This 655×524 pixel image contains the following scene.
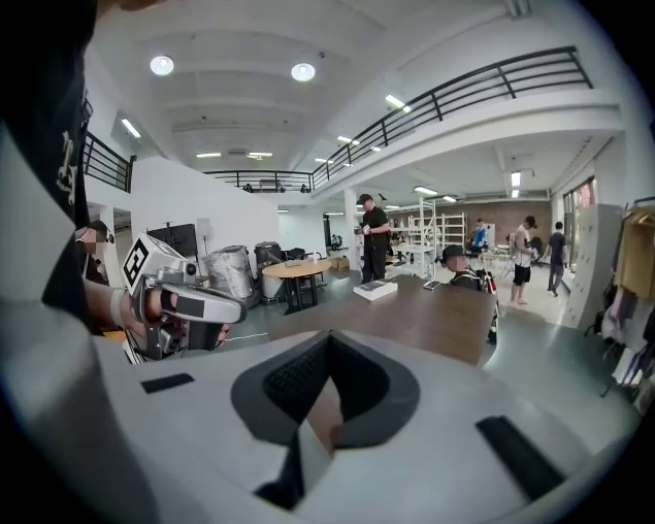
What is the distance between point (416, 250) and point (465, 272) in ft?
5.207

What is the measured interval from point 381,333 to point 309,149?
25.189 ft

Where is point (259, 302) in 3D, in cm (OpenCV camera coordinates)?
(-128.6, 77.4, 277.3)

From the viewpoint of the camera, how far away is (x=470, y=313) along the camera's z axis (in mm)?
612

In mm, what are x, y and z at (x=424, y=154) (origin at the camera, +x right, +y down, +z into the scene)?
(1530, -1700, 1909)

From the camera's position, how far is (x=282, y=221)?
5648 millimetres

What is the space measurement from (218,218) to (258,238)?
1.123m

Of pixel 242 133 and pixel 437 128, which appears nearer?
pixel 437 128

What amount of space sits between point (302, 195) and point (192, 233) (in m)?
3.793

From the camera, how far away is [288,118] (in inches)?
163.27

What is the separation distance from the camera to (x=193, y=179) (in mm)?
2697

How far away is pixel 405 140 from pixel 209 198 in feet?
14.008

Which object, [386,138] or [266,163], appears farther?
[266,163]

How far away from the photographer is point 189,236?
2.871m

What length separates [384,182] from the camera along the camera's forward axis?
353.0 cm

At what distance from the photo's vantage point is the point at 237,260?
2388 millimetres

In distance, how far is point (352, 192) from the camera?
3.879 meters

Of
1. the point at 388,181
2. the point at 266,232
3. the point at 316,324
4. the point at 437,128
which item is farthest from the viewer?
the point at 266,232

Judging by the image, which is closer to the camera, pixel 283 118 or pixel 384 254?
pixel 384 254

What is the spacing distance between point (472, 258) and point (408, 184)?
364.1 cm

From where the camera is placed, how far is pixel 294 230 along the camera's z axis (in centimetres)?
587.6

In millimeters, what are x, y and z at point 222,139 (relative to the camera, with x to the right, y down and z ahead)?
(-4301, -4919, 4598)

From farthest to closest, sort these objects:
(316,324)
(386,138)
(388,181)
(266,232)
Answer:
(266,232), (388,181), (386,138), (316,324)
